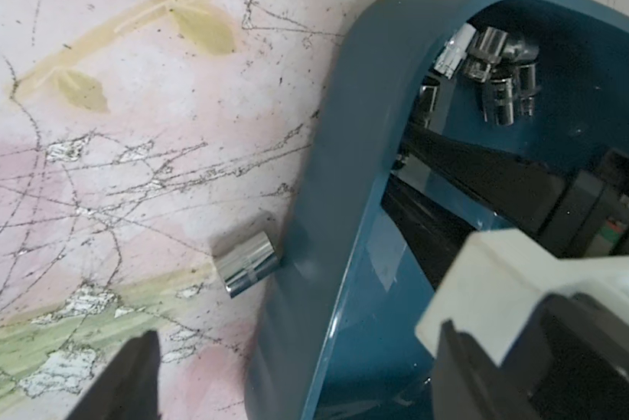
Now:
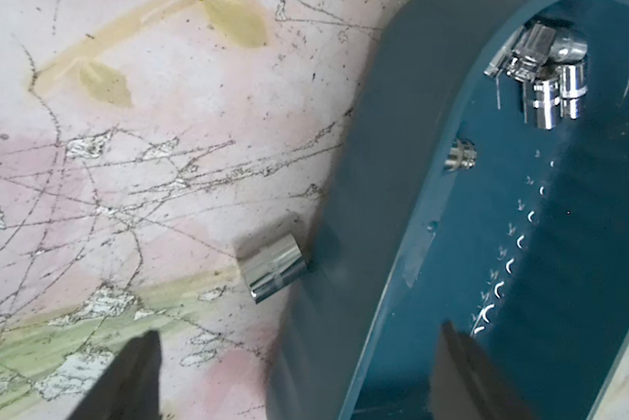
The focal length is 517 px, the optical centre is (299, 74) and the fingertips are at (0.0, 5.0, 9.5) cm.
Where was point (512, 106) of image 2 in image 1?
[472, 105]
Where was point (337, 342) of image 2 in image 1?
[306, 336]
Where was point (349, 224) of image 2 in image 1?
[316, 220]
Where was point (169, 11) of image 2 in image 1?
[141, 21]
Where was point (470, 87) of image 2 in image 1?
[419, 85]
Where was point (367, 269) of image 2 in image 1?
[331, 261]
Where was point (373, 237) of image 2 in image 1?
[336, 230]
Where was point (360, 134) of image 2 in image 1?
[325, 134]
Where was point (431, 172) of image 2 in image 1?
[384, 166]
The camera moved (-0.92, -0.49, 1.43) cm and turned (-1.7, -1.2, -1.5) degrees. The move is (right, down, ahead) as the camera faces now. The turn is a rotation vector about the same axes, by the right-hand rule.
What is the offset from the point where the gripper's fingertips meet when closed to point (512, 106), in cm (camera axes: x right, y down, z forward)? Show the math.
Same point in image 1: (472, 105)
Lens distortion: small
With the camera's turn undone = (472, 105) rotated by (1.7, 1.2, 1.5) degrees = (483, 94)
Disparity in x = 483 − 512 = -29 px
Pixels from centre = 483 − 299 = 184 px
Depth = (focal length × move right − pixels from centre × move ahead) / disparity = (517 × (-0.92) − 184 × 1.43) / (-29) = (-475.64 − 263.12) / (-29) = -738.76 / (-29) = 25.5 cm
Right of the camera = (x − centre x) × depth / focal length = (512 − 299) × 25.5 / 517 = 10.5 cm
Down from the camera = (y − centre y) × depth / focal length = (106 − 74) × 25.5 / 517 = 1.6 cm
From the fingertips = (right, down, depth) − fingertips = (10.5, 1.6, 25.5) − (0.0, 5.0, 9.5) = (10.5, -3.4, 16.0) cm
Between the fingers? no
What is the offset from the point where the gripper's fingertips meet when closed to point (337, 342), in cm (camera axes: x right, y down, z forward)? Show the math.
Same point in image 1: (306, 336)
Lens distortion: small
With the camera's turn undone = (306, 336) rotated by (1.7, 1.2, 1.5) degrees = (310, 317)
Disparity in x = 310 − 337 = -27 px
Pixels from centre = 310 − 299 = 11 px
Depth = (focal length × move right − pixels from centre × move ahead) / disparity = (517 × (-0.92) − 11 × 1.43) / (-27) = (-475.64 − 15.73) / (-27) = -491.37 / (-27) = 18.2 cm
Right of the camera ≈ 1.3 cm
Down from the camera ≈ 8.9 cm
From the fingertips = (right, down, depth) − fingertips = (1.3, 8.9, 18.2) − (0.0, 5.0, 9.5) = (1.3, 3.9, 8.7) cm
Between the fingers? no
